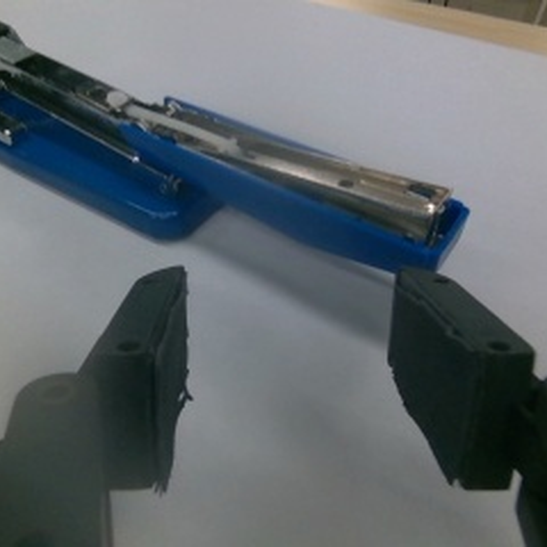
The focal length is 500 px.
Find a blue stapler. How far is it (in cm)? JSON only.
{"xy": [153, 162], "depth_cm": 17.1}
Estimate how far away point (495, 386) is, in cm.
6.9
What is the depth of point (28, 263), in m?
0.170
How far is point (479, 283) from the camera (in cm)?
16.0
